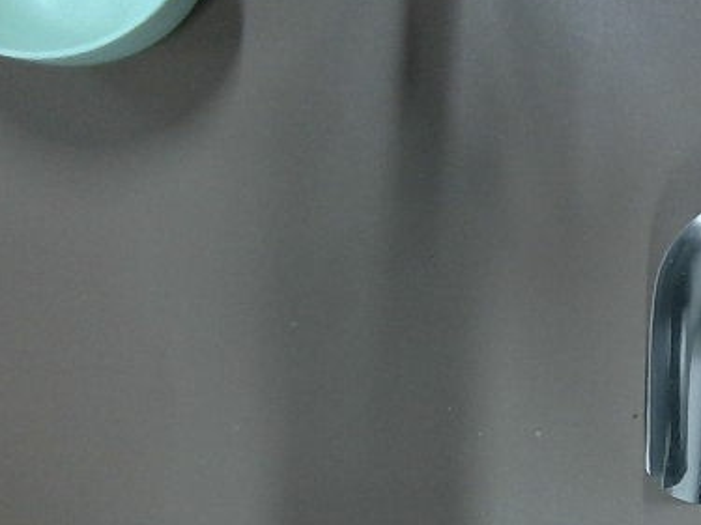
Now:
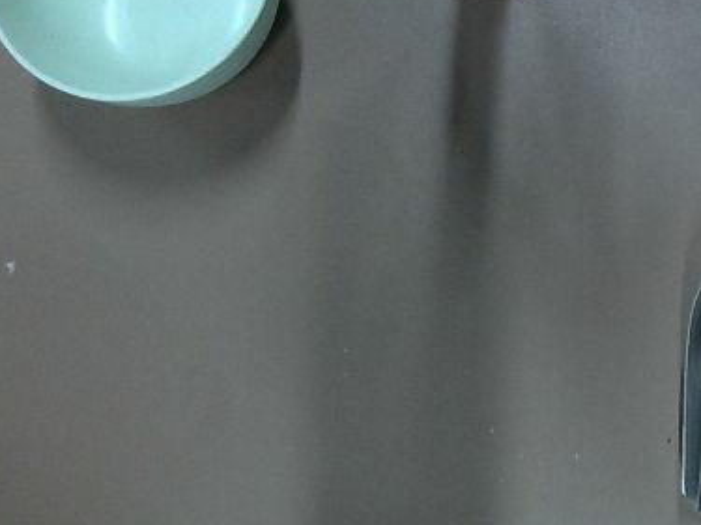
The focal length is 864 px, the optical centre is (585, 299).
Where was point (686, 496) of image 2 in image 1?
[652, 473]
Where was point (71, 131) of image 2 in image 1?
out of view
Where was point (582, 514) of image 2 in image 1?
[544, 494]
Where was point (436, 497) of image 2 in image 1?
[391, 478]
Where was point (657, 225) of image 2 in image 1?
[621, 190]
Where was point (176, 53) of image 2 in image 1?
[107, 8]
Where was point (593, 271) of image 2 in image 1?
[555, 240]
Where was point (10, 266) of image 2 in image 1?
out of view
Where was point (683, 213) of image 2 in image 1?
[649, 178]
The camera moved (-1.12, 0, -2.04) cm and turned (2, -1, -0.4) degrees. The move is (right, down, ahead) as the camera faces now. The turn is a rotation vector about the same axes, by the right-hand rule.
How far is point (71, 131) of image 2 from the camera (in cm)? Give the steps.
Same point in image 1: out of view, so can't triangulate
Depth by eye ≈ 44.0 cm
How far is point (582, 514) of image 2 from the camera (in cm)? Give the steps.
Same point in image 1: (544, 494)
Lens distortion: small
Without the rotation = (544, 494) rotated by (-2, 1, 0.4) degrees = (557, 526)
Disparity in x = 557 − 582 = -25 px
Pixels from centre = 557 − 585 = -28 px
Depth = (focal length × move right − pixels from centre × move ahead) / disparity = (864 × (-1.12) − (-28) × (-2.04)) / (-25) = (-967.68 − 57.12) / (-25) = -1024.8 / (-25) = 41.0 cm
